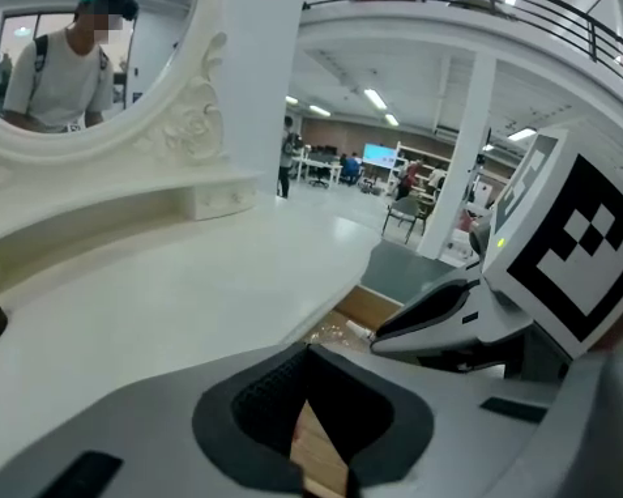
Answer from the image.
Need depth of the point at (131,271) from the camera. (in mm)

210 mm

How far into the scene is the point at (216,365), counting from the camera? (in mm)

72 mm

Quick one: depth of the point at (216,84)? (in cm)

36 cm

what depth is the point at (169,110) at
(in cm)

30 cm

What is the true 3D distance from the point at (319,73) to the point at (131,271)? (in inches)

178 in

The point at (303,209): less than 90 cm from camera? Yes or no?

yes

